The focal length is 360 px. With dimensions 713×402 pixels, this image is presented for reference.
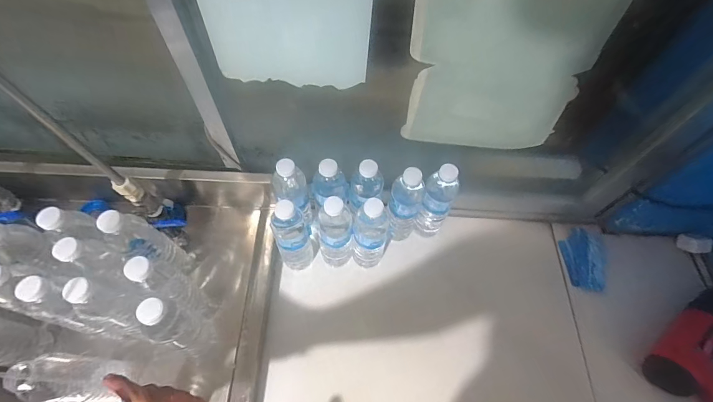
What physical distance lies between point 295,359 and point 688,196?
2.588ft

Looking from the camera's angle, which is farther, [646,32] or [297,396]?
[646,32]

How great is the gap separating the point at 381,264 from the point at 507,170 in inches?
19.53

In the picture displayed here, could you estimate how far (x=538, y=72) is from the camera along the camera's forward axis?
1.617 feet

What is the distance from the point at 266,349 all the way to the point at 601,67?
41.45 inches

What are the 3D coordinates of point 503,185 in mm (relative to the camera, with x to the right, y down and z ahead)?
(348, -36, 856)

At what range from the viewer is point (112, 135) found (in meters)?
0.699

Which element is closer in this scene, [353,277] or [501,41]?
[501,41]

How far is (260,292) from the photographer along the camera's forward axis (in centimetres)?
66.7

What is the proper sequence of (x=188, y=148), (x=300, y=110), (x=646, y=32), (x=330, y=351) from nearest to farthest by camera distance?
1. (x=300, y=110)
2. (x=330, y=351)
3. (x=188, y=148)
4. (x=646, y=32)

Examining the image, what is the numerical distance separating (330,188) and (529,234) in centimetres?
45.8

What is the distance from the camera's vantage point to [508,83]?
509 mm

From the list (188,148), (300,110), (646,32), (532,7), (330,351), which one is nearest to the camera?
(532,7)

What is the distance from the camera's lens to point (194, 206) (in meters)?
0.756

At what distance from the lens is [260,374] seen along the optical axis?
24.92 inches

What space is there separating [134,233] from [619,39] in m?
1.134

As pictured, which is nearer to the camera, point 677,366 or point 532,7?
point 532,7

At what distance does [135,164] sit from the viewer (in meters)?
0.786

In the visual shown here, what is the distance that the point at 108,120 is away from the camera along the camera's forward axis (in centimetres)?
66.3

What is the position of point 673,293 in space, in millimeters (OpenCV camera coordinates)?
(668, 194, 766)

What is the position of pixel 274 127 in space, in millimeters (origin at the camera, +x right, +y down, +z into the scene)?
(-137, -124, 608)

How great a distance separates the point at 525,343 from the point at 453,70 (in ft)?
1.701

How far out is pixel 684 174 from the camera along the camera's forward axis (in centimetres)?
65.7
